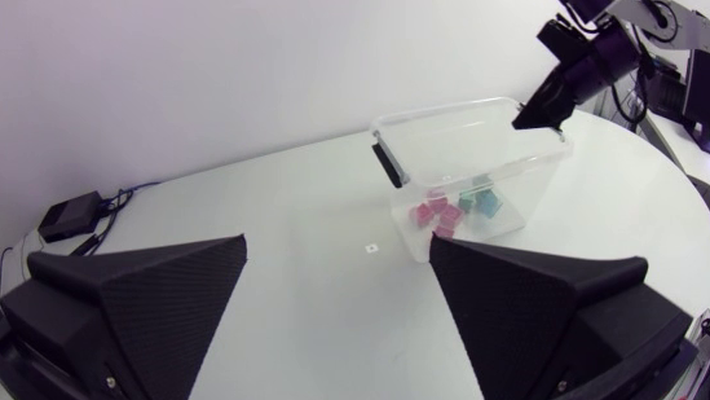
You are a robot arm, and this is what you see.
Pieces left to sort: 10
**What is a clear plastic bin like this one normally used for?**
It is normally used for storing things while keeping them easy to see.

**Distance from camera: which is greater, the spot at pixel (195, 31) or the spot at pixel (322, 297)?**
spot at pixel (195, 31)

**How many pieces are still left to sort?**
There are 10 pieces left to sort.

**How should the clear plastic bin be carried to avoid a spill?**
Keep it level and upright.

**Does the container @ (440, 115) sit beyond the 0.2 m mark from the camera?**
Yes.

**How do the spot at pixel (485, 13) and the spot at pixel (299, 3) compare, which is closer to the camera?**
spot at pixel (299, 3)

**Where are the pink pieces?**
The pink pieces are in the clear plastic bin.

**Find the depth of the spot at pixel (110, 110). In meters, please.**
0.507

